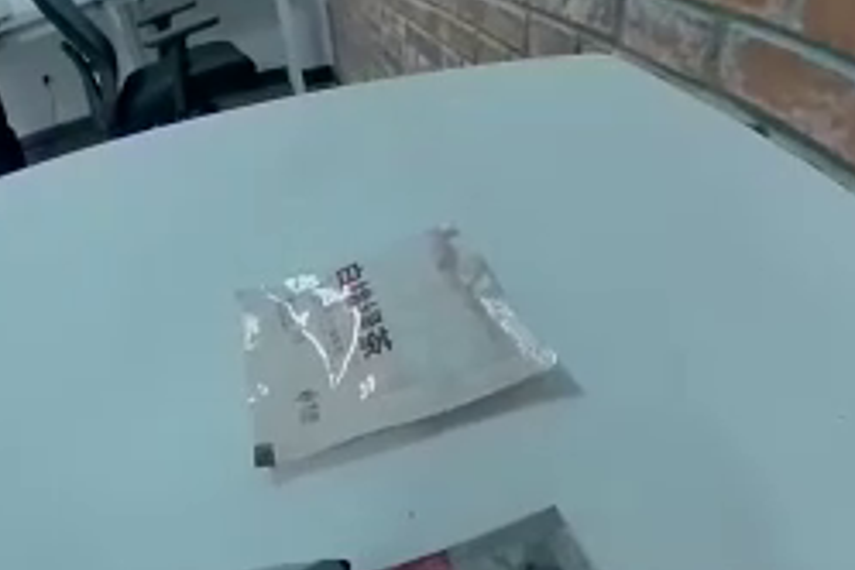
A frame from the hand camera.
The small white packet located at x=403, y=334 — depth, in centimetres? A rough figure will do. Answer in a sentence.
The small white packet located at x=403, y=334 sits 17 cm from the camera.

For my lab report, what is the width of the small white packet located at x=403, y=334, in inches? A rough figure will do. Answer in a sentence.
The true width of the small white packet located at x=403, y=334 is 4 in.

